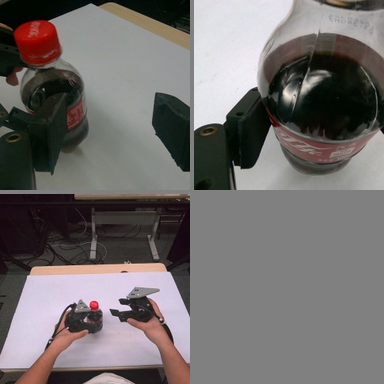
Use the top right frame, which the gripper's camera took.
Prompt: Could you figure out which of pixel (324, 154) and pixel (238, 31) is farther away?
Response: pixel (238, 31)

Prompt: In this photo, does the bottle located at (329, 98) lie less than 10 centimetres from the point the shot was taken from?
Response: yes

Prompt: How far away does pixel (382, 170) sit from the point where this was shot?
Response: approximately 16.6 centimetres

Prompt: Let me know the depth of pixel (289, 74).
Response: approximately 7.1 centimetres

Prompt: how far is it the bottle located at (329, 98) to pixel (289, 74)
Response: approximately 1.9 centimetres

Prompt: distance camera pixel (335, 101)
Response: approximately 6.6 centimetres

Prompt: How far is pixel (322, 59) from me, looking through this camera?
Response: approximately 6.6 centimetres

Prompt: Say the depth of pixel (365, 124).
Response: approximately 6.8 centimetres

